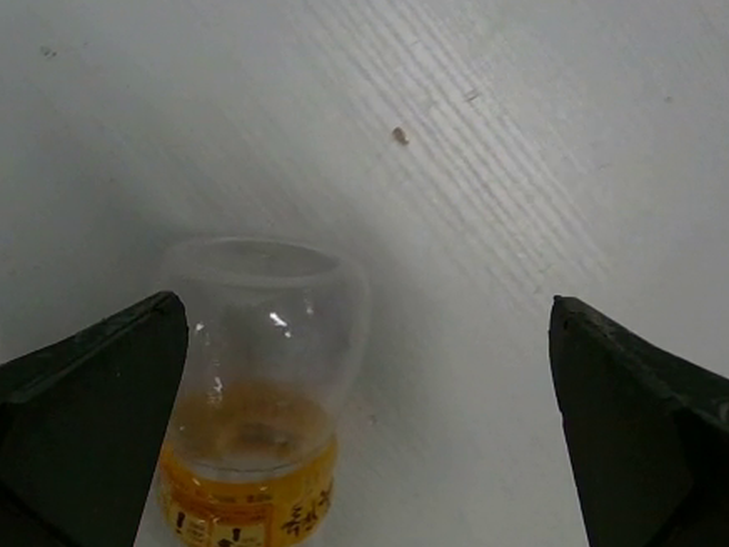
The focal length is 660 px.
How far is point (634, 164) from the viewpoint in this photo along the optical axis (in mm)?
237

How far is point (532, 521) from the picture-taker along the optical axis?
0.855 feet

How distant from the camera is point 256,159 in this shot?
22.5cm

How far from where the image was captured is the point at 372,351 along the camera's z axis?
0.794 feet

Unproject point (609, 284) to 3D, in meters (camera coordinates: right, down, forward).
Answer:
(0.093, 0.004, 0.245)

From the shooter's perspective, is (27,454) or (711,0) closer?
(27,454)

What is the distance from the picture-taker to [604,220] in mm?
240

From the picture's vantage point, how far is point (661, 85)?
0.232 metres

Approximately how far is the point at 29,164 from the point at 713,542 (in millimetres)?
221

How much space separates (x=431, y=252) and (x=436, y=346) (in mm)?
35

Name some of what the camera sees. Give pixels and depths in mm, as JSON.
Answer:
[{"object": "small bottle", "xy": [259, 399], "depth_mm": 213}, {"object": "orange label", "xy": [247, 499], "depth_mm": 189}, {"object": "worktop", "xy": [618, 30], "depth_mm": 227}]

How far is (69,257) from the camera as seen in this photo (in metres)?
0.226

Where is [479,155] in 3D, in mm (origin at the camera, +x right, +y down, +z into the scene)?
(41, -42, 232)

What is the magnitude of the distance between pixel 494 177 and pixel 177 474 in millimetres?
143

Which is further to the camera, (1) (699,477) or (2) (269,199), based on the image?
(2) (269,199)

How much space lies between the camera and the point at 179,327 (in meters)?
0.150

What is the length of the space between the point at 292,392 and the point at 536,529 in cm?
11.8
